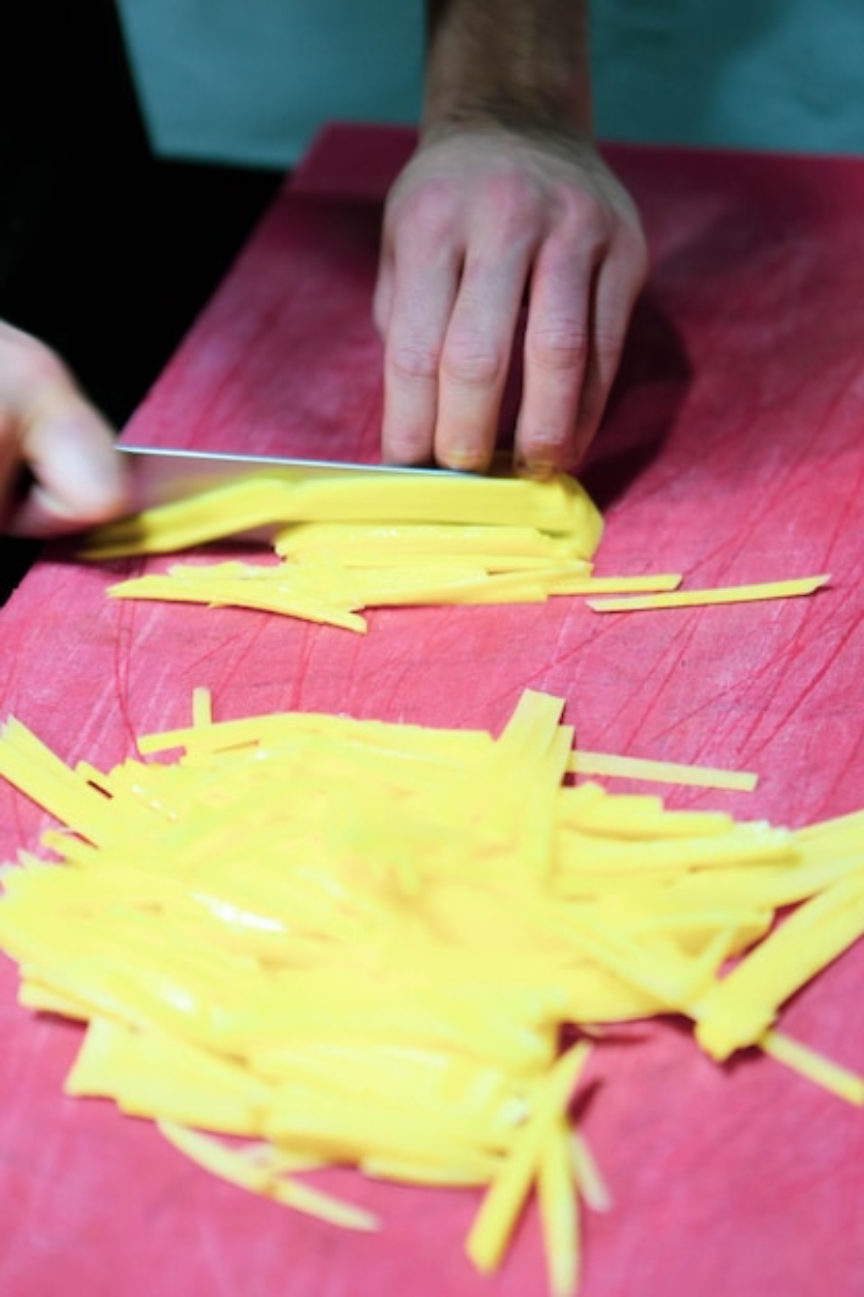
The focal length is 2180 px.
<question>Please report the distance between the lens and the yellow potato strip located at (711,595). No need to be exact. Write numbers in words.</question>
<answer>sixty-eight centimetres</answer>
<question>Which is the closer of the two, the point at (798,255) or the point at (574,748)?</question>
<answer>the point at (574,748)</answer>
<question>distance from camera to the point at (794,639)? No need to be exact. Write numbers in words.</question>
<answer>sixty-six centimetres</answer>
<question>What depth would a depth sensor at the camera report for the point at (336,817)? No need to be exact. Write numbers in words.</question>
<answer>sixty centimetres</answer>
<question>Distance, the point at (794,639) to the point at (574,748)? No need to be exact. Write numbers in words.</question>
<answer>eight centimetres</answer>
